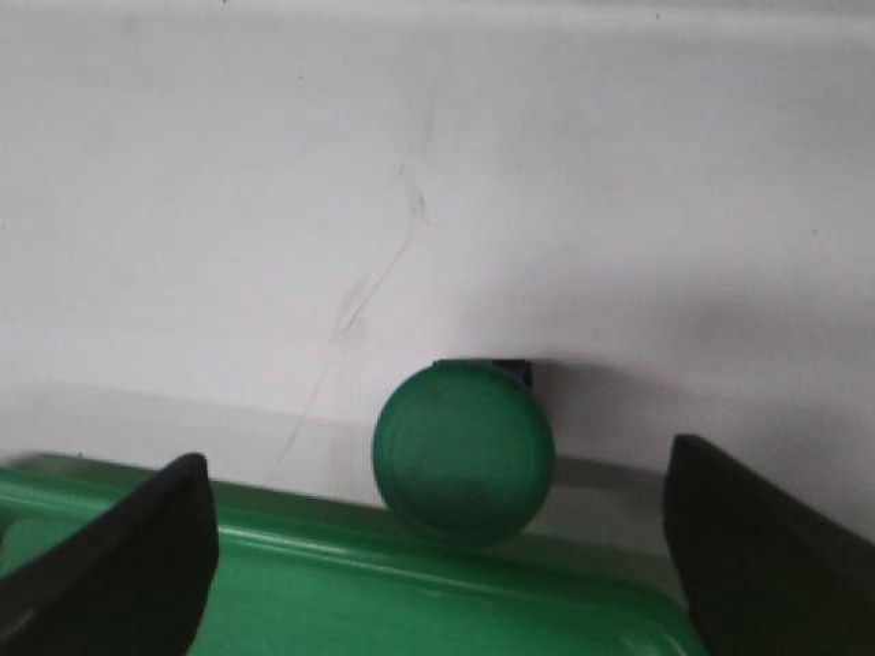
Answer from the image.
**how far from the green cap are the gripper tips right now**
26 mm.

